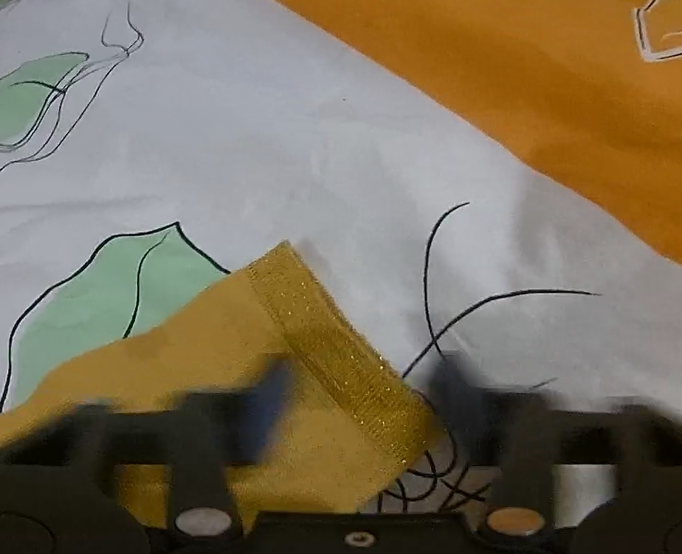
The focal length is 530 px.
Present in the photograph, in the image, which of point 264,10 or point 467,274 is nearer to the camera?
point 467,274

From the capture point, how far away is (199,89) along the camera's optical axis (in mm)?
215

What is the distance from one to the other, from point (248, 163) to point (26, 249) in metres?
0.098

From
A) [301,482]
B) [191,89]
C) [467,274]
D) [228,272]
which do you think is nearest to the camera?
[301,482]

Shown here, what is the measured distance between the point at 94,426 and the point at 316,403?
6.3cm

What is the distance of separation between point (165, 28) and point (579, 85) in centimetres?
21.2

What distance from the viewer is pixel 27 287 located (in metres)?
0.173

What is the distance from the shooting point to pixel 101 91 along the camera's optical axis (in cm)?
23.6

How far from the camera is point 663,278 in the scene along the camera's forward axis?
4.68 inches

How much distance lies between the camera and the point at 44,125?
23.5 cm

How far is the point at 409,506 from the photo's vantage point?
0.373ft

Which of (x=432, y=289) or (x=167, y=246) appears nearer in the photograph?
(x=432, y=289)

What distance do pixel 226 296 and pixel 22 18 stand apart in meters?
0.373

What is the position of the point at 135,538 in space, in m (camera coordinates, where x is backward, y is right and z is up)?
(-0.053, -0.024, -0.031)

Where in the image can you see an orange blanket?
(605, 79)

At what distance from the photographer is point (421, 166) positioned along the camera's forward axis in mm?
165

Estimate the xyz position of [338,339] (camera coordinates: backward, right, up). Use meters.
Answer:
(-0.140, -0.001, -0.017)

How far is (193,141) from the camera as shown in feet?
0.656

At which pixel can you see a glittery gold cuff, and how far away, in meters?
(350,355), 0.137 meters
